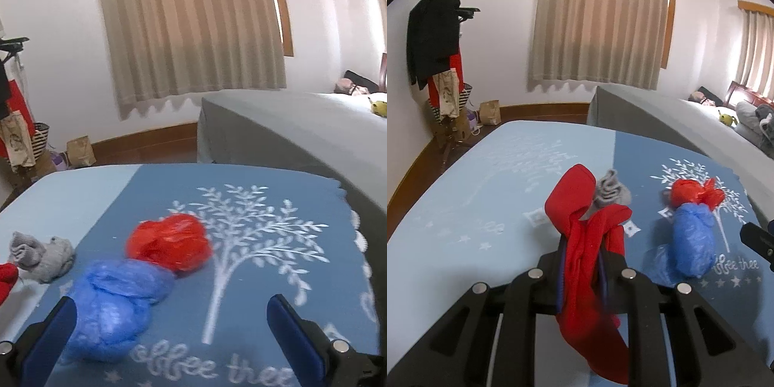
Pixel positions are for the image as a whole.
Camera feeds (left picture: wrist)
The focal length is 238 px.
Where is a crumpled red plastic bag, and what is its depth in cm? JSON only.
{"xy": [169, 244], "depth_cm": 18.3}
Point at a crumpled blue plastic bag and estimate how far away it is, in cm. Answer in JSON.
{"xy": [117, 302], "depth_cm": 15.7}
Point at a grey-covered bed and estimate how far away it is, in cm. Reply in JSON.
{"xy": [345, 140], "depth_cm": 55.5}
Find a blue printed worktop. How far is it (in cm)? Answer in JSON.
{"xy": [268, 352], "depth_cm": 14.1}
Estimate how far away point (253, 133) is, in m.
0.888
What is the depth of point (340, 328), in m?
0.139
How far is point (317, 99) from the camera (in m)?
1.119
